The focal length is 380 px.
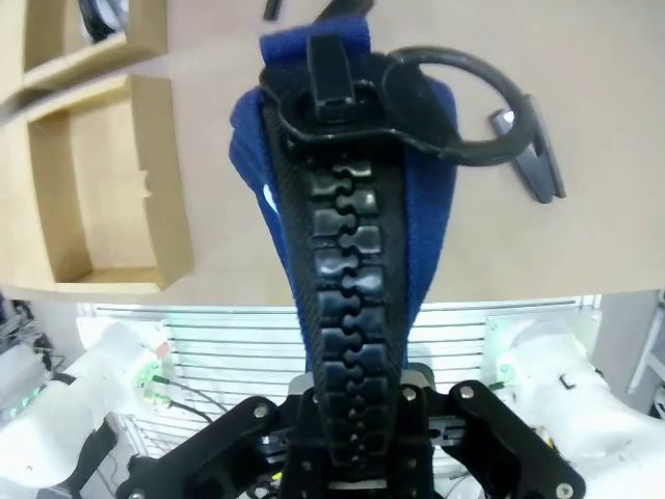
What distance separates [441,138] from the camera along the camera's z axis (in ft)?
0.259

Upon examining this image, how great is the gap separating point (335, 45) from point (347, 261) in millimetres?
54

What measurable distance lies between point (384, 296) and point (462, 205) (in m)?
0.355

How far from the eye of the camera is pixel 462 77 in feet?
1.178

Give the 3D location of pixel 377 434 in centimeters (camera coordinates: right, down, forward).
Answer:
(1.1, 4.5, 8.8)

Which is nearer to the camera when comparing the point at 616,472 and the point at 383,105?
the point at 383,105

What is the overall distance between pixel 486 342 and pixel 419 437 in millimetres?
561

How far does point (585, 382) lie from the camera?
0.424 meters

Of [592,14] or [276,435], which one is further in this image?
[592,14]

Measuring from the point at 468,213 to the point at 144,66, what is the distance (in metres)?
0.435

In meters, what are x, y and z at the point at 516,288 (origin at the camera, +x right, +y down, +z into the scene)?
(0.229, 0.039, 0.426)

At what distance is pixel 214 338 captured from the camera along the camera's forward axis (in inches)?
25.67

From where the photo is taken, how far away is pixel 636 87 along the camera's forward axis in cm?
32.8

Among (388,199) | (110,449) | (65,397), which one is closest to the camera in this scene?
(388,199)

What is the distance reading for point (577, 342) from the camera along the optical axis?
1.801ft

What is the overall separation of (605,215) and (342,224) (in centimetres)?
46.2

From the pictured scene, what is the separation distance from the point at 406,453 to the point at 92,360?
0.670 meters

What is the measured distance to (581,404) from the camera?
1.283ft

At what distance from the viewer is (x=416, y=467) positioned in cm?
8.6

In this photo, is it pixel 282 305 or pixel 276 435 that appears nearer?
pixel 276 435

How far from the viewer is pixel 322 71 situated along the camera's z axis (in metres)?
0.079

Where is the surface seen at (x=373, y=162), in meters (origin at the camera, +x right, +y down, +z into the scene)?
(0.009, -0.021, 0.079)

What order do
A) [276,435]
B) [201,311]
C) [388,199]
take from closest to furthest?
1. [388,199]
2. [276,435]
3. [201,311]
